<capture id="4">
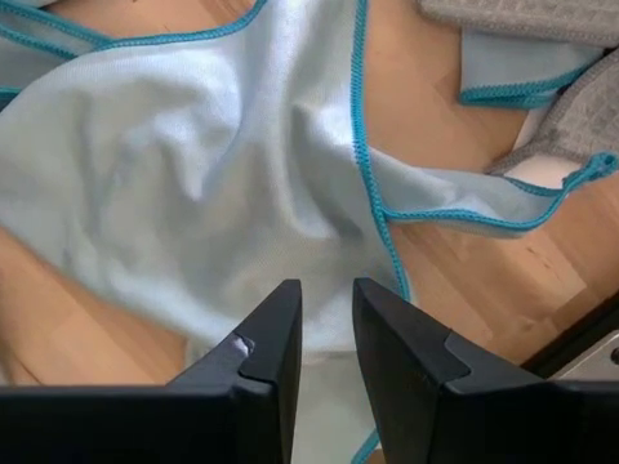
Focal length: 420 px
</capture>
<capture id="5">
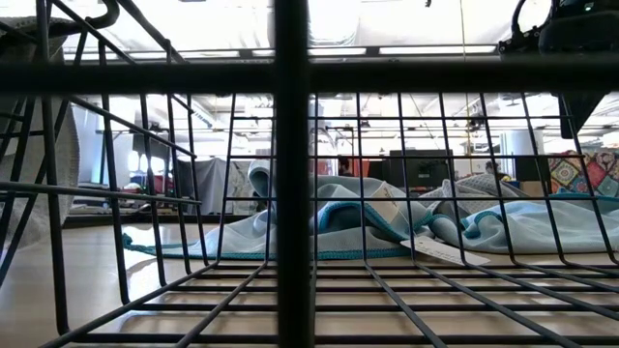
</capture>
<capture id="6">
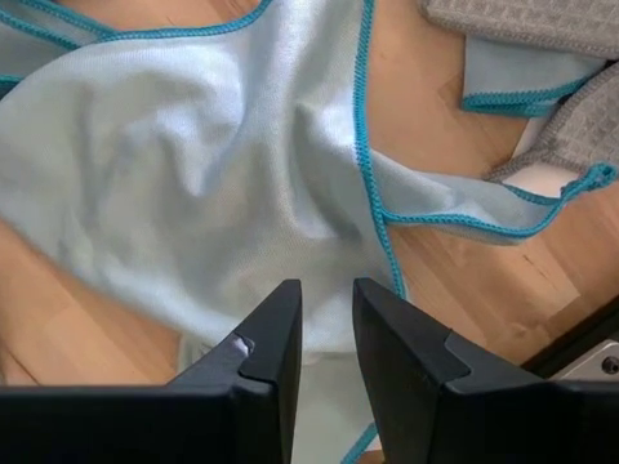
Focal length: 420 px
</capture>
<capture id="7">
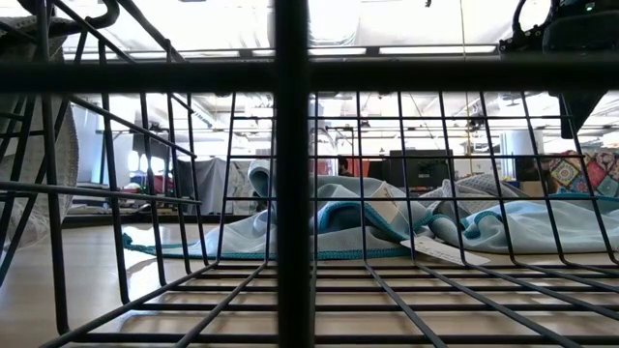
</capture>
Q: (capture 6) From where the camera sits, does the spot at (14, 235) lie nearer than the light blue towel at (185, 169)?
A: No.
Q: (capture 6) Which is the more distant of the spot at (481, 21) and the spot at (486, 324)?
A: The spot at (486, 324).
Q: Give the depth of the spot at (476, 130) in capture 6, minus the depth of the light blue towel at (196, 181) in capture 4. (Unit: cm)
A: 3.0cm.
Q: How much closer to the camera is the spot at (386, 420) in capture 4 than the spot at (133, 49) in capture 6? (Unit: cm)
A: 10.7cm.
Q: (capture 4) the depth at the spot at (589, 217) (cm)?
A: 22.8cm.
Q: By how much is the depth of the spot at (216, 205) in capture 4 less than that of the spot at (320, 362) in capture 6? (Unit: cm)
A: 4.1cm.
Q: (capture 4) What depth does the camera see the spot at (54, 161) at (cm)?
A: 19.7cm.
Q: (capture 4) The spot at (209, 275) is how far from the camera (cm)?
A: 20.5cm.
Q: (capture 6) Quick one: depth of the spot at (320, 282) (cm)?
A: 20.4cm.
